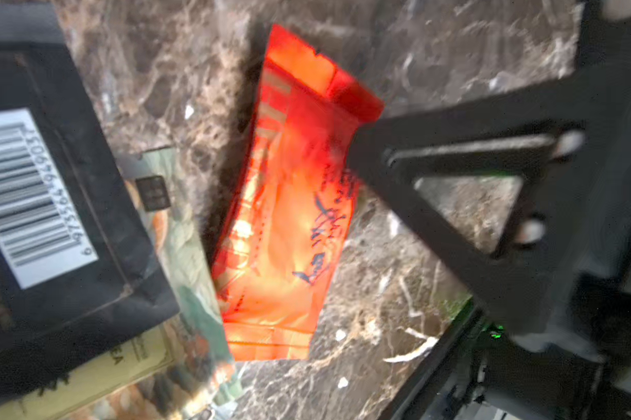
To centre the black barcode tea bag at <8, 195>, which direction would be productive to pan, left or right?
left
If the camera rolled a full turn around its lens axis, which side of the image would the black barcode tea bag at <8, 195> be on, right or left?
left
